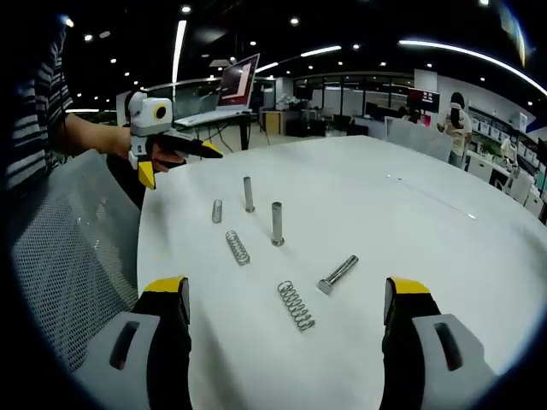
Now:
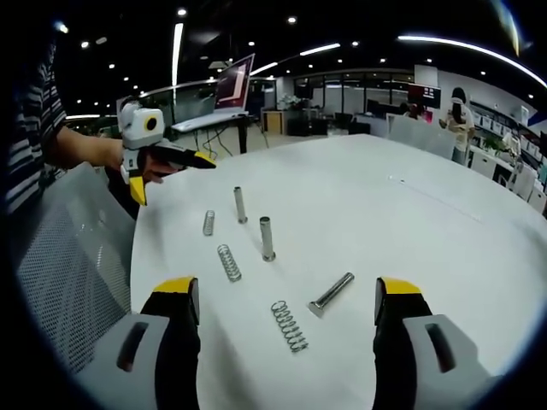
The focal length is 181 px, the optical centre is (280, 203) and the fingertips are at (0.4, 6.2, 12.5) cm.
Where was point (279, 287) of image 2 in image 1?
[287, 268]
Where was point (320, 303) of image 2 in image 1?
[329, 281]
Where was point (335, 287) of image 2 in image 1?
[342, 269]
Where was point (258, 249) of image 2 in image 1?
[267, 235]
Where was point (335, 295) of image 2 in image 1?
[342, 275]
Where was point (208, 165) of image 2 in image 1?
[216, 155]
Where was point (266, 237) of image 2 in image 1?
[277, 221]
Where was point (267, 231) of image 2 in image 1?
[278, 215]
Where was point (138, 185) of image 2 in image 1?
[148, 169]
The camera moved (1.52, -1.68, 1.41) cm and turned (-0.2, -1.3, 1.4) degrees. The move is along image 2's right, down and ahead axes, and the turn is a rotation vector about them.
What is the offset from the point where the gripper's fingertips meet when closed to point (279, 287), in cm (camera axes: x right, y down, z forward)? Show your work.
Match in image 1: (287, 268)
Lens distortion: too large to triangulate
Depth ≈ 17.9 cm
Right of the camera ≈ 0.0 cm
Down from the camera ≈ 9.0 cm
Offset = (right, down, depth) - fingertips = (0.0, 9.0, 17.9) - (0.4, 6.2, 12.5) = (-0.4, 2.8, 5.4) cm
If I closed now, would that point be between the fingertips? no
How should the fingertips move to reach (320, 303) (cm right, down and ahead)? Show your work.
Match in image 1: (329, 281)
Lens distortion: too large to triangulate
Depth ≈ 15.5 cm
Right of the camera ≈ 3.9 cm
Down from the camera ≈ 9.8 cm
Offset = (right, down, depth) - fingertips = (3.9, 9.8, 15.5) - (0.4, 6.2, 12.5) = (3.5, 3.6, 3.0) cm
If I closed now, would that point be between the fingertips? no
